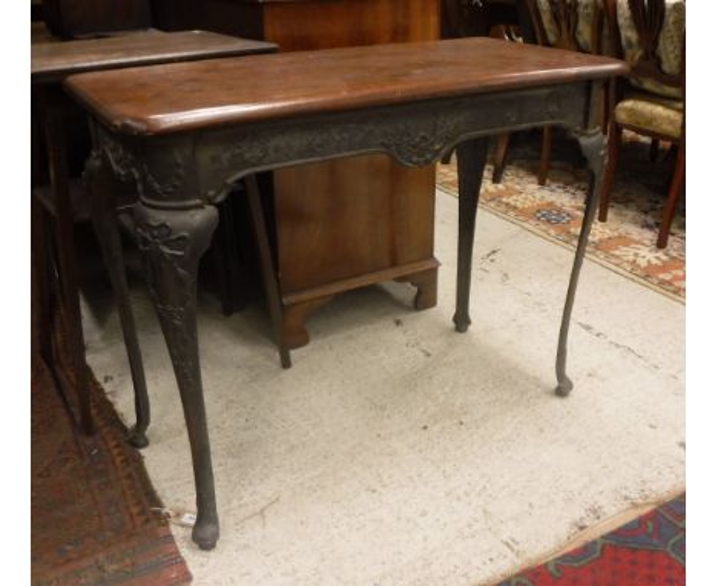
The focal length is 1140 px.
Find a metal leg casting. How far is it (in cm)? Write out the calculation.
Location: (178, 329)
Edge pixels: (169, 212), (209, 546)
Span in pixels = sqrt((209 - 169)**2 + (546 - 212)**2) = 336 px
True span ~ 59.7 cm
Distance = focal length * true span / span in pixels = 1140 * 59.7 / 336 = 202.6 cm
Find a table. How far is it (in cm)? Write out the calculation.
Location: (315, 126)
Edge pixels: (94, 195), (619, 62)
Span in pixels = sqrt((619 - 94)**2 + (195 - 62)**2) = 542 px
True span ~ 99.5 cm
Distance = focal length * true span / span in pixels = 1140 * 99.5 / 542 = 209.3 cm
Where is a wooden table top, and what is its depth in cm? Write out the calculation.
Location: (324, 83)
Edge pixels: (80, 102), (623, 65)
Span in pixels = sqrt((623 - 80)**2 + (102 - 65)**2) = 544 px
True span ~ 102.6 cm
Distance = focal length * true span / span in pixels = 1140 * 102.6 / 544 = 215.0 cm
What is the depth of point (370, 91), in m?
2.071
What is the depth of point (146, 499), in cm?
238.8
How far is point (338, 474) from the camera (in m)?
2.463
